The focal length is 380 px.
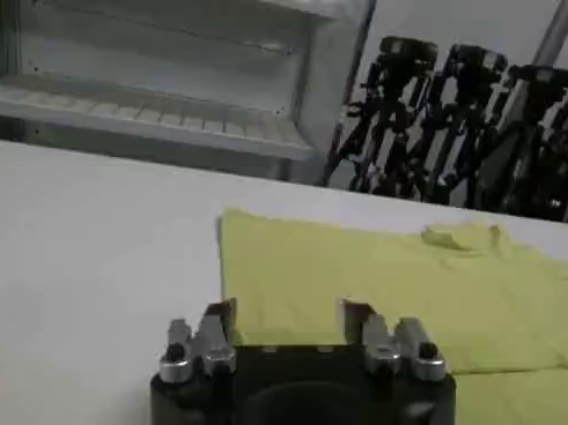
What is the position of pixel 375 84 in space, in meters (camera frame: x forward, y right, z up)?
(1.251, 0.294, 0.412)

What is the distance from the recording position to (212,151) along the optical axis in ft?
4.29

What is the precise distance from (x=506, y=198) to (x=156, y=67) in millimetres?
1242

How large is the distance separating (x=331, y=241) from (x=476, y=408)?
219mm

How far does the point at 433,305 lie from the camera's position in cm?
36.8

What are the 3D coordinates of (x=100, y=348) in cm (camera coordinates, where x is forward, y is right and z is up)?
(23.7, -11.8, -8.7)

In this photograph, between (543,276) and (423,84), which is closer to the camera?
(543,276)

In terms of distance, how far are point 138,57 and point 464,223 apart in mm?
1096

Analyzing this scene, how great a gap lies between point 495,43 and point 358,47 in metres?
1.08

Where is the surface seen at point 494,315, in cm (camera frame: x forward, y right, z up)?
(37.5, 20.3, -10.0)

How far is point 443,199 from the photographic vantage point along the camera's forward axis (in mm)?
1381

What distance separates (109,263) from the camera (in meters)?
0.32

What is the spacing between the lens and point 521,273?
0.48m

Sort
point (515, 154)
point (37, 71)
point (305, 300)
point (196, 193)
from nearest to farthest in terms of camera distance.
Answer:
point (305, 300) → point (196, 193) → point (37, 71) → point (515, 154)

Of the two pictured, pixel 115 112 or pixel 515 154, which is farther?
pixel 515 154

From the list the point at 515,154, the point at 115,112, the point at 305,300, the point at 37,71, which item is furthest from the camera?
the point at 515,154

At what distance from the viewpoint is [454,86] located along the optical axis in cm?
129.8

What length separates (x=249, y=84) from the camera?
1.30 meters

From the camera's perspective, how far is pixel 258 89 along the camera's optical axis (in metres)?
1.31

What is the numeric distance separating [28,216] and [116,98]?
827mm

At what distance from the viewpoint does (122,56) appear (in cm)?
119.8

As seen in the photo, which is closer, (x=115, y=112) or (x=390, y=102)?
(x=115, y=112)

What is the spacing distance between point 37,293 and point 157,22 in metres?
1.14
